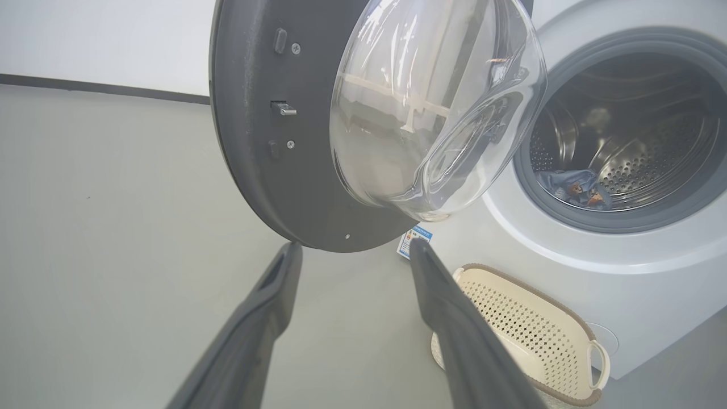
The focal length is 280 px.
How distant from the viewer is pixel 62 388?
377 millimetres

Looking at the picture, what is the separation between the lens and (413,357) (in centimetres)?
54.1

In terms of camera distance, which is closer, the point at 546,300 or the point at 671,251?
the point at 671,251

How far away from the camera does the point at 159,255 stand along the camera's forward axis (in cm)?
61.5

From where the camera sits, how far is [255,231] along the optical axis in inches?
29.09

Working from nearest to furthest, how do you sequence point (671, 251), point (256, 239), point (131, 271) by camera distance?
point (671, 251) < point (131, 271) < point (256, 239)

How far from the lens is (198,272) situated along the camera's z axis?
60.0 centimetres

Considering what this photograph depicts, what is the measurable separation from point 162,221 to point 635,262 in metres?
1.034

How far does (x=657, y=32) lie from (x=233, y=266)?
0.850 meters

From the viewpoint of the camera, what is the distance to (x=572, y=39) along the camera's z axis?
0.414 m

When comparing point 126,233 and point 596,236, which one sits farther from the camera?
point 126,233

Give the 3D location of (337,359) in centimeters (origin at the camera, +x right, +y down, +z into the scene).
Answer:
(-4.7, 29.7, 51.0)

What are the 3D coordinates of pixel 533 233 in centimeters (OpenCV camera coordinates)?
(34.7, 7.2, 56.0)

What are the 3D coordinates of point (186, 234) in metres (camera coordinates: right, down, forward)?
(-0.441, 0.090, 0.687)

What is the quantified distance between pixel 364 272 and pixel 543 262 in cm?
39.3

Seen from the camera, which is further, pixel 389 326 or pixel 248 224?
pixel 248 224

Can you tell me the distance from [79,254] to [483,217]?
2.862ft

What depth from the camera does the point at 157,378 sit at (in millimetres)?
421

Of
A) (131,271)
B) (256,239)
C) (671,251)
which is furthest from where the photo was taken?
(256,239)

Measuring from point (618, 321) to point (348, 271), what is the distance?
56.2 cm

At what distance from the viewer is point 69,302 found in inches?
19.09

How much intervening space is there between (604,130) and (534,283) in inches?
18.06

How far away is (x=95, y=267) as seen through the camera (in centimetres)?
55.4
